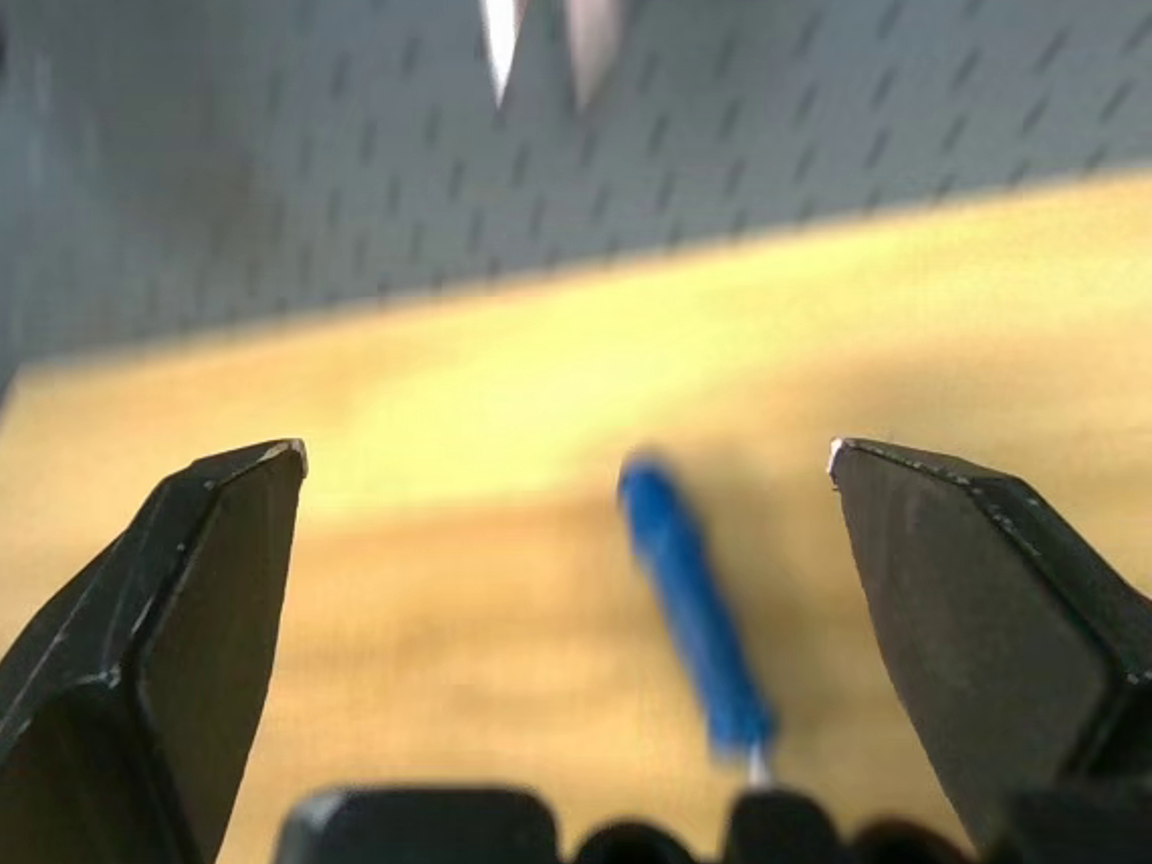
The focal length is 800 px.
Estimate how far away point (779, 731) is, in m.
0.21
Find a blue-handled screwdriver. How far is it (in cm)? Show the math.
Pixel: (670, 546)
Opposite edges: (673, 630), (727, 609)
Apparent size = √((727 − 673)² + (630 − 609)²) = 58 px
Real size ≈ 1.6 cm
Depth = focal length × real size / apparent size = 800 × 1.6 / 58 = 22.1 cm
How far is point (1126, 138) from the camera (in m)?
0.27
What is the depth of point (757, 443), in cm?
25.7
